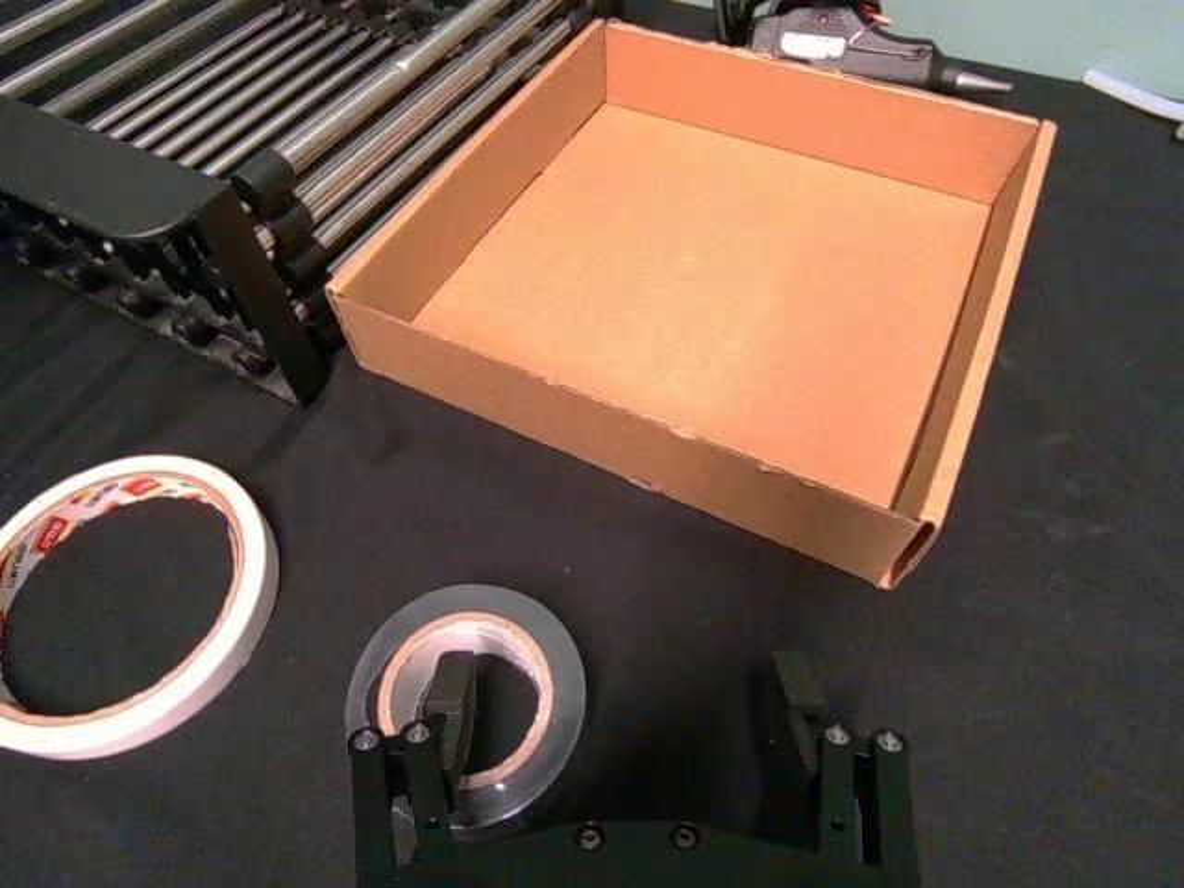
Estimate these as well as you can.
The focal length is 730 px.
The estimated distance from the shallow tan cardboard box at 716,269 to the white tape at 137,720 is 10 inches.
The real width of the shallow tan cardboard box is roughly 8 inches.
The range from the camera to the white tape at 137,720 is 7 inches.
